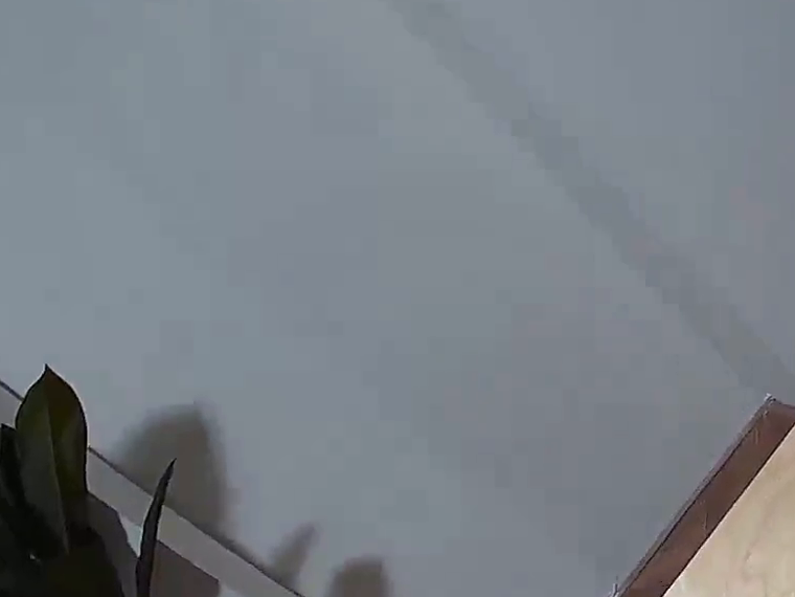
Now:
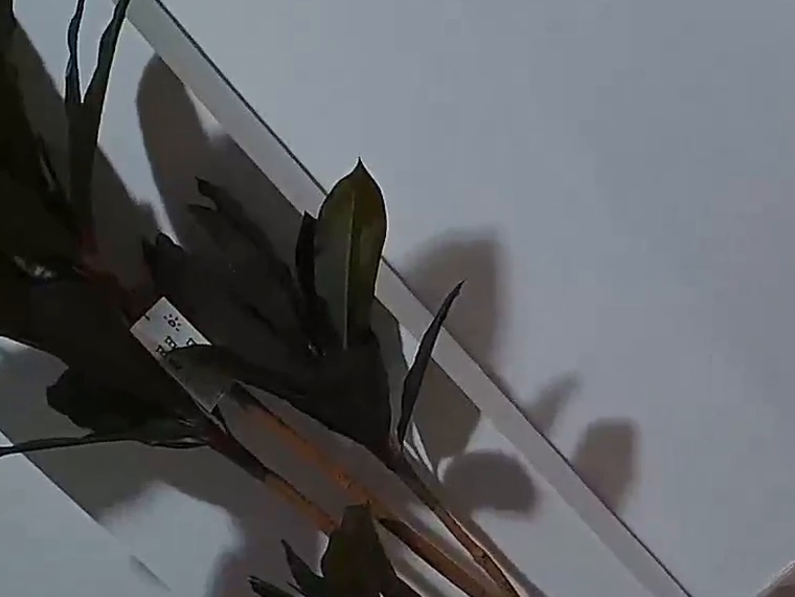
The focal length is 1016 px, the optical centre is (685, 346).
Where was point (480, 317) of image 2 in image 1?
[201, 490]
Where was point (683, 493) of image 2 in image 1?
out of view
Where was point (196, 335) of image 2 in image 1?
out of view
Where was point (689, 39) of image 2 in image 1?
[357, 184]
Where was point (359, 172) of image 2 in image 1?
[47, 375]
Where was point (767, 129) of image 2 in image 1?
[449, 254]
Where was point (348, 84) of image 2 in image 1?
[24, 287]
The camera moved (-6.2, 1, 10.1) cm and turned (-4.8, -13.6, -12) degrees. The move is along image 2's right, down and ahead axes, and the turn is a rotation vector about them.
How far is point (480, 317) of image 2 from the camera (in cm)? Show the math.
Match in image 1: (201, 490)
Lens distortion: too large to triangulate
Estimated depth ~ 154.0 cm
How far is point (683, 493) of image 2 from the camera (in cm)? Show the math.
Match in image 1: out of view, so can't triangulate
Estimated depth ~ 170.8 cm
